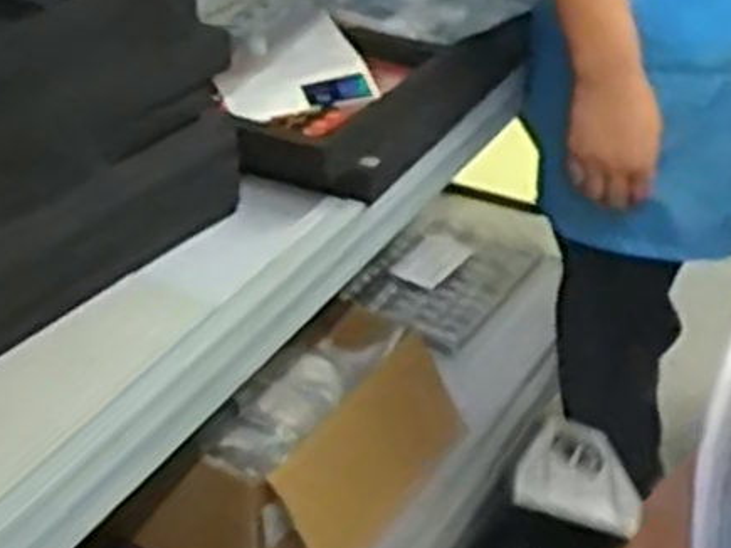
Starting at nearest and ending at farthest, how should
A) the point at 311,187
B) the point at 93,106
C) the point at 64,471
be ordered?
the point at 64,471 < the point at 93,106 < the point at 311,187

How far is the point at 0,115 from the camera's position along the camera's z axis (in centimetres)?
76.3

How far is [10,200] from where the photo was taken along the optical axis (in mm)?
782

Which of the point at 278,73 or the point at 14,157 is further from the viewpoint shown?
the point at 278,73

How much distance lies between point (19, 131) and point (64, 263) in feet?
0.36

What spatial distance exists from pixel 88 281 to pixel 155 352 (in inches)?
3.14

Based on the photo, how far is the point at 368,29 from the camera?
116.5 centimetres

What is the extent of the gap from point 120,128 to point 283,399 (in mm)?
560

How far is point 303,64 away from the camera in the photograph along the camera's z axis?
109.3 centimetres

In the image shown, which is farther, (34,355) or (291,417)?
(291,417)

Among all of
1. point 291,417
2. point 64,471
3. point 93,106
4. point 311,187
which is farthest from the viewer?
point 291,417

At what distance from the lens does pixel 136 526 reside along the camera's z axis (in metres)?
1.29

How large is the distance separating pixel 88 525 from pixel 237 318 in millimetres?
198

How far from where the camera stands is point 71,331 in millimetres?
873

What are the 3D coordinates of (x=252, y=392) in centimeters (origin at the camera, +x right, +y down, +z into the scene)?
(-13.0, 13.5, 138.1)

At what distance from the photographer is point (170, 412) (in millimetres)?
831

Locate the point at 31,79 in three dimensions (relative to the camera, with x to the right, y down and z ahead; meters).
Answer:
(-0.226, -0.131, 0.791)

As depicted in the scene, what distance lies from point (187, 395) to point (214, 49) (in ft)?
0.92

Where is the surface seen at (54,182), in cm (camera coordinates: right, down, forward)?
(-21.5, -6.3, 81.5)

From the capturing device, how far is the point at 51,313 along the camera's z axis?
2.868 ft

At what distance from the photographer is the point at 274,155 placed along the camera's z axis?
103.2 cm

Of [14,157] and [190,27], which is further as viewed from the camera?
[190,27]

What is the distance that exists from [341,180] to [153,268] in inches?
6.58
